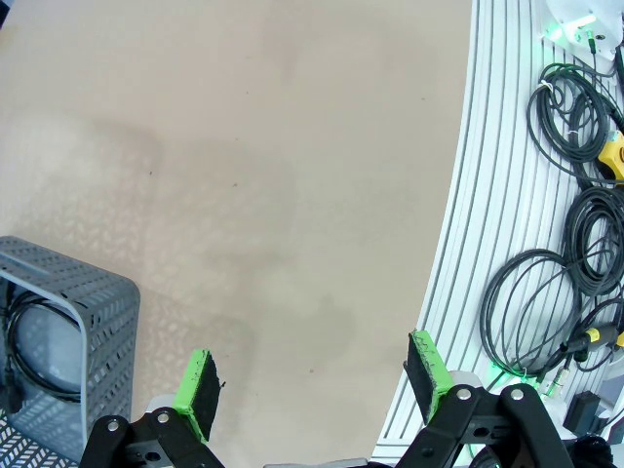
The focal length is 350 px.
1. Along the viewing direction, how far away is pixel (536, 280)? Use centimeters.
50.9 cm
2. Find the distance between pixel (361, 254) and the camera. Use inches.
13.1 in
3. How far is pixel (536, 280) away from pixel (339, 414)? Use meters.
0.407 m
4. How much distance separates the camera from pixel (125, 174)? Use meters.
0.307 m
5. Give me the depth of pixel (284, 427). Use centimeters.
34.3 cm
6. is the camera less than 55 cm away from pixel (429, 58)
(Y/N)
Y
